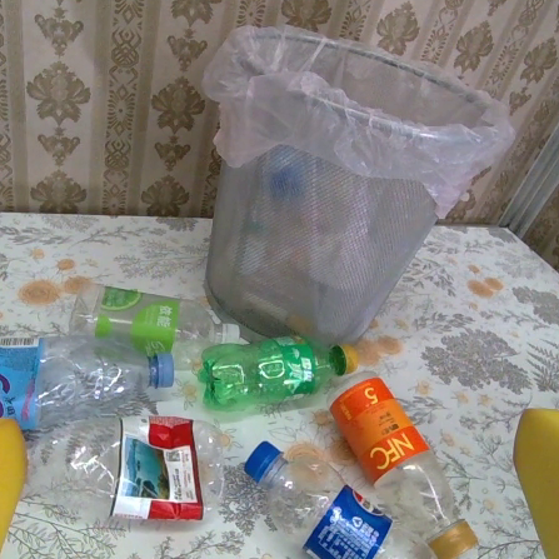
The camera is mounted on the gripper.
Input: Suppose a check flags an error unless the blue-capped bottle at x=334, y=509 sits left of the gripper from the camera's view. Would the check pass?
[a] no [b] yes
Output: a
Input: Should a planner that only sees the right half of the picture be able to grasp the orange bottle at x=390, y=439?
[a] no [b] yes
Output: b
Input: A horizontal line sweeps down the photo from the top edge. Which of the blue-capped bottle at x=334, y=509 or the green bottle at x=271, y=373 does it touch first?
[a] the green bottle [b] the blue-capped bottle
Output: a
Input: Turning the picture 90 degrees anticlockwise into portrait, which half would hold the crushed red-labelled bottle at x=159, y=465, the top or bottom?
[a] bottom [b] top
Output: a
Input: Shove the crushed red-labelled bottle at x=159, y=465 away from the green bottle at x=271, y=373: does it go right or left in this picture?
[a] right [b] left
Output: b
